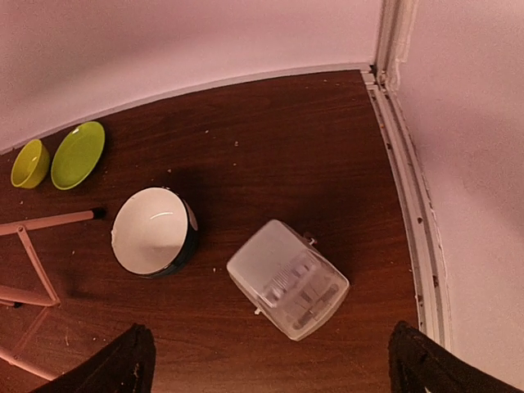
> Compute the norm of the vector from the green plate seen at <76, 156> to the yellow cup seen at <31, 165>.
Roughly 15 centimeters.
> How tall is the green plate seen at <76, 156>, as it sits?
Roughly 2 centimeters.
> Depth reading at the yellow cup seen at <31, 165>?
Roughly 47 centimeters.
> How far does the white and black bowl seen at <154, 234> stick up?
Roughly 6 centimeters.
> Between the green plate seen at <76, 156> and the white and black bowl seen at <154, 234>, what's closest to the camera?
The white and black bowl.
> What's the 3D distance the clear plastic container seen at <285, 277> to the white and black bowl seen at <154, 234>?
Roughly 27 centimeters.
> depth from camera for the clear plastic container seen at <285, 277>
Roughly 14 centimeters.
